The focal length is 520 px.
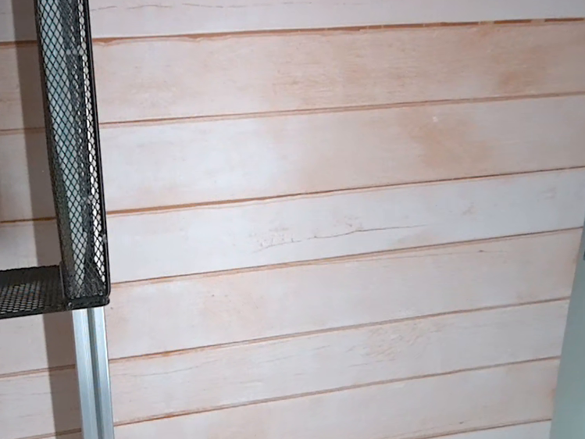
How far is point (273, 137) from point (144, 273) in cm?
17.0

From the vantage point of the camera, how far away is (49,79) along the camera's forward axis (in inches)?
11.38

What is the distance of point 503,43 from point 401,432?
39.6cm

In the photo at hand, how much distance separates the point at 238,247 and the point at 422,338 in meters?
0.242

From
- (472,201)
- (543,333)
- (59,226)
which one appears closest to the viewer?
(59,226)

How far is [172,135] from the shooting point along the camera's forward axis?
474 mm

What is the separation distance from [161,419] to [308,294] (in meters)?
0.194

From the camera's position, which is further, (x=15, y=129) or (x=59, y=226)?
(x=15, y=129)

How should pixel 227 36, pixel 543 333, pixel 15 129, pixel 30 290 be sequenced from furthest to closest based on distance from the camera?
pixel 543 333, pixel 227 36, pixel 15 129, pixel 30 290

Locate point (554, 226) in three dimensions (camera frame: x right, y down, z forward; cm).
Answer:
(26.9, 1.3, 68.0)

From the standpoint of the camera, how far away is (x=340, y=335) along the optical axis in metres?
0.587

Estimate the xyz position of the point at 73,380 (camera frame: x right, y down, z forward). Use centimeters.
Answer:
(-21.0, 14.7, 46.3)

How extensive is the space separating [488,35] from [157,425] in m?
0.482

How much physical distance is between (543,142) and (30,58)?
523 mm

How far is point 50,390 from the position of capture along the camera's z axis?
0.454 m

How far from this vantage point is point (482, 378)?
67.9 cm

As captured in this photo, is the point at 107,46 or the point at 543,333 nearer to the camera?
the point at 107,46

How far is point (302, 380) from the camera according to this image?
1.890 ft

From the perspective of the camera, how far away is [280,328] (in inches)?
21.87

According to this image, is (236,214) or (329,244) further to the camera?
(329,244)

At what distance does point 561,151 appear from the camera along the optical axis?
663mm

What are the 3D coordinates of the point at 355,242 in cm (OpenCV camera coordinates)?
(5.6, 2.5, 57.6)

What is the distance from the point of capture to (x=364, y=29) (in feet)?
1.722
